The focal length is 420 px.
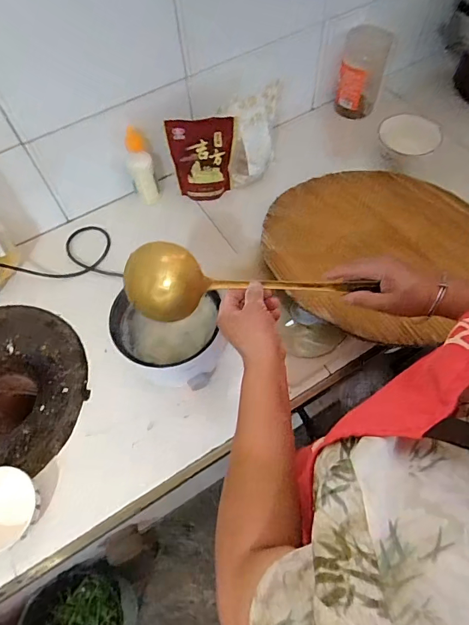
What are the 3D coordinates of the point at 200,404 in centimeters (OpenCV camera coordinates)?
(-5.6, 15.6, 70.5)

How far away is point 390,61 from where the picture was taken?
100.1 cm

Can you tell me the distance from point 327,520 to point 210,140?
742 mm

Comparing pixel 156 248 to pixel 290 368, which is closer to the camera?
pixel 156 248

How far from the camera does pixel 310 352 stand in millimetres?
773

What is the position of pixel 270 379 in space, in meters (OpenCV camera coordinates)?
(0.038, 0.072, 0.447)

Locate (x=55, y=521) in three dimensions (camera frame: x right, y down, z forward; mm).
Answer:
(-272, 316, 635)

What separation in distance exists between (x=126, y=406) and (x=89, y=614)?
2.538 ft

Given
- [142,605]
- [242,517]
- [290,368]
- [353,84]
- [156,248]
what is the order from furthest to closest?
[142,605], [353,84], [290,368], [156,248], [242,517]

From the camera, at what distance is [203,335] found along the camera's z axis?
0.68 meters

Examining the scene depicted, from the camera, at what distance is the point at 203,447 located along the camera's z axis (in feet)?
2.21

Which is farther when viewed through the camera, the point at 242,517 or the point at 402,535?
the point at 242,517

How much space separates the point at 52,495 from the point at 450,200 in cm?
89.6

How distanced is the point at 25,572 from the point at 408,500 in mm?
608

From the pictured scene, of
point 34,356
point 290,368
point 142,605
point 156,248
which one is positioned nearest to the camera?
point 156,248

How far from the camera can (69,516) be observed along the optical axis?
2.102 ft

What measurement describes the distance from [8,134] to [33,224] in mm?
196

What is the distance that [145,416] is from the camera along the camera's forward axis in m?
0.71

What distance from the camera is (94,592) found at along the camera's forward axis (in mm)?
1125

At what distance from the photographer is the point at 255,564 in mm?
341

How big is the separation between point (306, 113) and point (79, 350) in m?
0.75

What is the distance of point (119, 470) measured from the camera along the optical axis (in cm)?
67.3

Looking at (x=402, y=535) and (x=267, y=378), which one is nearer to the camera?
(x=402, y=535)
